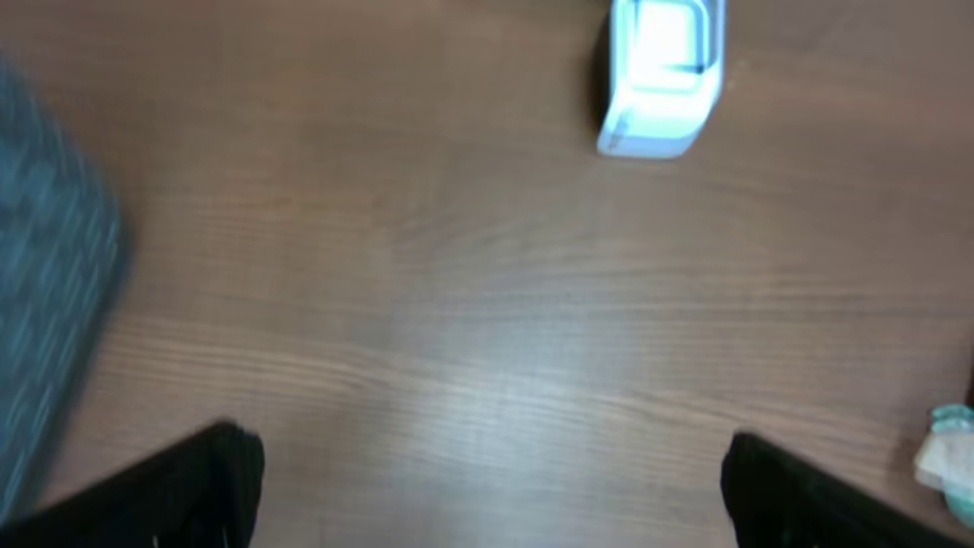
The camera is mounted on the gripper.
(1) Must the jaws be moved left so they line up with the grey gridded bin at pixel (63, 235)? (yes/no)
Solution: Yes.
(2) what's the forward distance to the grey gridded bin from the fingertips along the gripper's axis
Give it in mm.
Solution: Around 183 millimetres.
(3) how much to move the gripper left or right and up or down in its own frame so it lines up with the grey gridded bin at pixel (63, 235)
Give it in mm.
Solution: Left by 238 millimetres / down by 28 millimetres.
